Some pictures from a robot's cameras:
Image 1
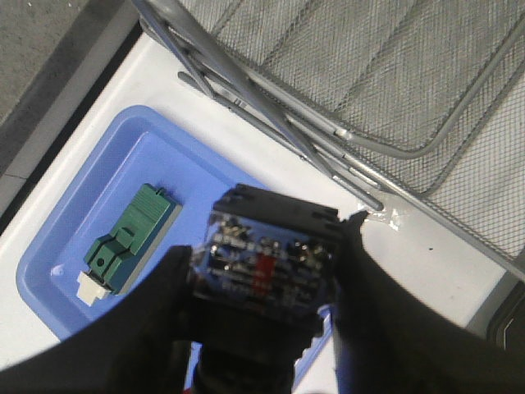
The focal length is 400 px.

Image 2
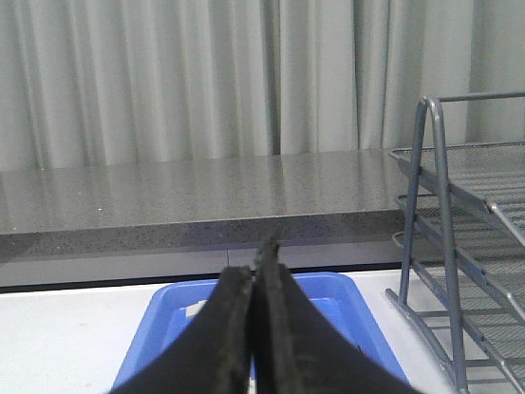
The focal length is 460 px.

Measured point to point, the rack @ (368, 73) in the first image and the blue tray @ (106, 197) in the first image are 34.3 centimeters apart.
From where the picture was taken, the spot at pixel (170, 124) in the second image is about 119.2 centimeters away.
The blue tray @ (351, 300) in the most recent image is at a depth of 56.2 centimeters.
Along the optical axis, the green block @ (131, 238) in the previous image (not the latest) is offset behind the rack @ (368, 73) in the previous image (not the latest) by 15.8 centimeters.
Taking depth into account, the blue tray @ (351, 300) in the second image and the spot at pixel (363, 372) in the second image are 50.8 centimeters apart.
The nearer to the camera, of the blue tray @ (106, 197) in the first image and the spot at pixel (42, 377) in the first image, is the spot at pixel (42, 377) in the first image.
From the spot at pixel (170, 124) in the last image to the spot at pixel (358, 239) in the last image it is 66.6 centimeters.
